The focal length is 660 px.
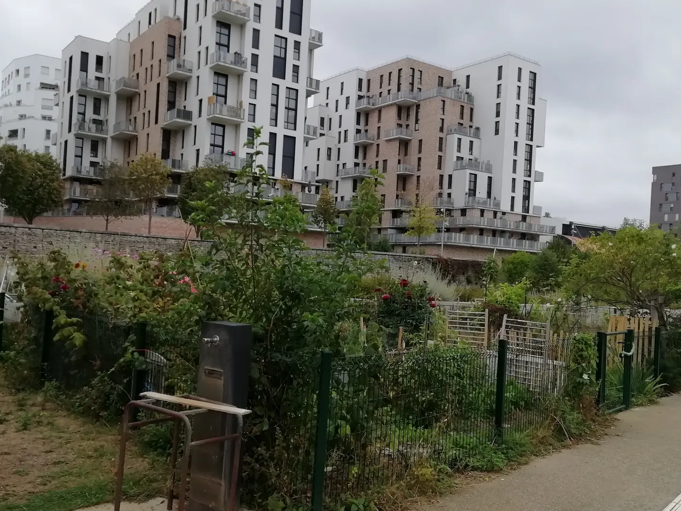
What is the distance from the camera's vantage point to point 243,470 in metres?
4.88

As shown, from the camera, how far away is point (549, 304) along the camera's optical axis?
1663cm

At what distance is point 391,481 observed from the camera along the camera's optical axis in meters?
5.38

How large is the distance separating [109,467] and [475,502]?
10.2 feet

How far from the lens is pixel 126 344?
21.2 ft

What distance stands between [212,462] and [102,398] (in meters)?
3.01

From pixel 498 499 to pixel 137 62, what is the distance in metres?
61.1

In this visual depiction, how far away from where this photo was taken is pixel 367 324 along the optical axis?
10983 mm

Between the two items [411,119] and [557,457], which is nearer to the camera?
[557,457]

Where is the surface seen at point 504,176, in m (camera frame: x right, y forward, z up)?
(17.78, 71.26, 8.51)

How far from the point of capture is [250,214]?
5241 millimetres

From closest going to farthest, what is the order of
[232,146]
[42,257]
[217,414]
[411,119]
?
[217,414] → [42,257] → [232,146] → [411,119]

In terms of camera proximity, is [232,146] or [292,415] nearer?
[292,415]

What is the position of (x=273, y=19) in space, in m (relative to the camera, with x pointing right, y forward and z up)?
(-5.40, 53.61, 19.00)

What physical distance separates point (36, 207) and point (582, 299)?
4271cm

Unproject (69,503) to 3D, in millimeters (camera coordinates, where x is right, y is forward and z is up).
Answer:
(-1971, 4908, -1804)

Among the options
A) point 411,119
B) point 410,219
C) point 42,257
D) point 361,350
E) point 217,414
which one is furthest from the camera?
point 411,119

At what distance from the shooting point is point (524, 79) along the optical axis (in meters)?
71.6

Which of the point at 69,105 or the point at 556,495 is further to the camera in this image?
the point at 69,105

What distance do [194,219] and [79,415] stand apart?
3519 mm

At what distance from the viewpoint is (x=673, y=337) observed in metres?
11.5

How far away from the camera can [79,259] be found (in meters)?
14.8

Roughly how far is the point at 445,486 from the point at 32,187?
155ft
